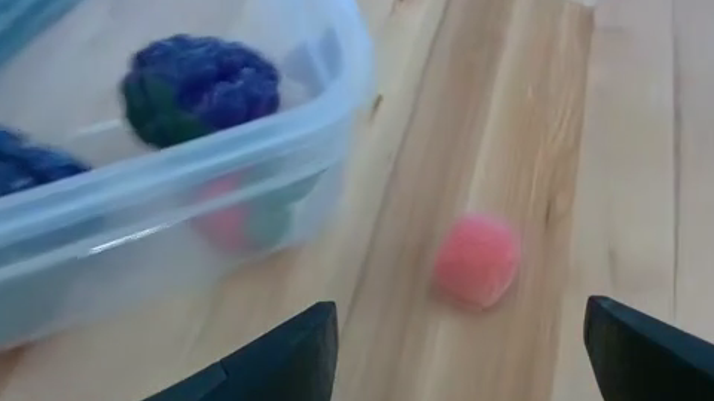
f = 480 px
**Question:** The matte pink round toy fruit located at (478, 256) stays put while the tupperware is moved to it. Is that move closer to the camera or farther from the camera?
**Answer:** farther

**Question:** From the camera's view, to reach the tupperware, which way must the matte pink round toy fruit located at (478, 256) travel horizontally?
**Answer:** left

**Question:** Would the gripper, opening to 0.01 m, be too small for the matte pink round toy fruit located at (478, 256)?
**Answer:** yep

